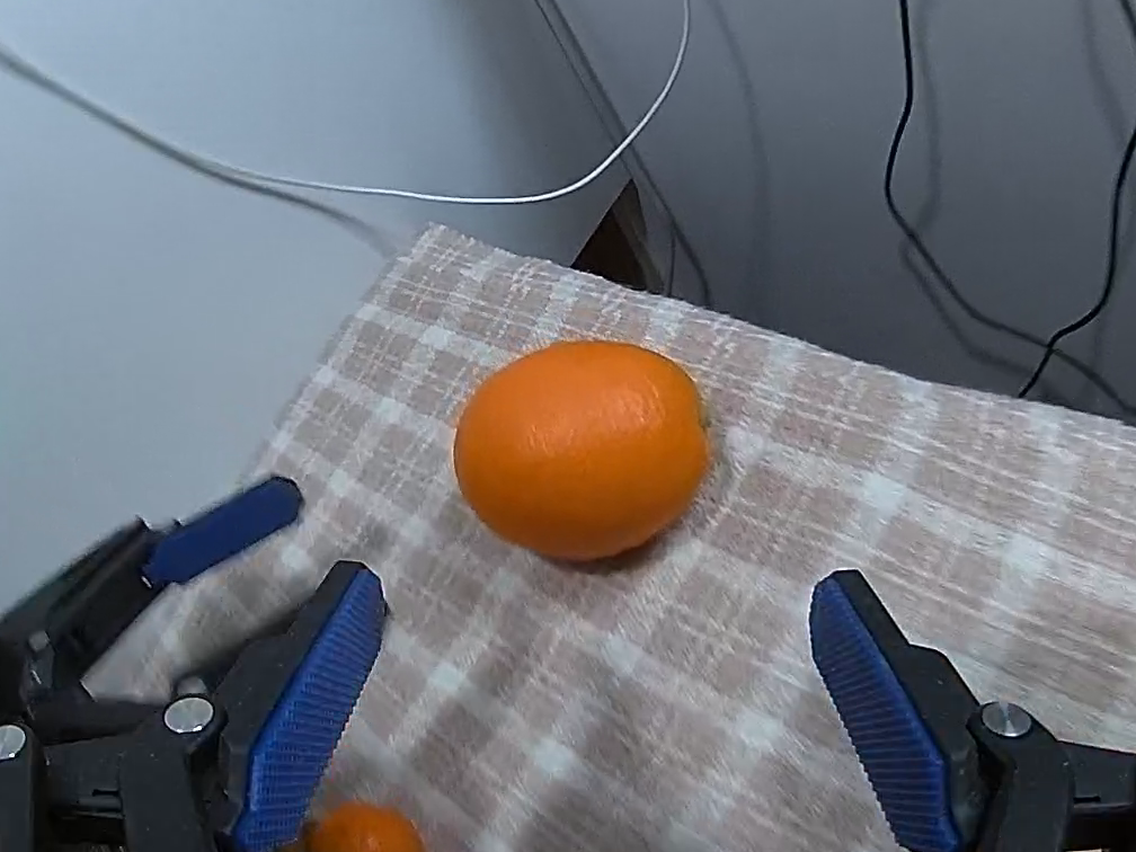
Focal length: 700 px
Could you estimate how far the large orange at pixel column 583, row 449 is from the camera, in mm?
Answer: About 179 mm.
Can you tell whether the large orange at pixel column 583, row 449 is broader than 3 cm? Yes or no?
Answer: Yes.
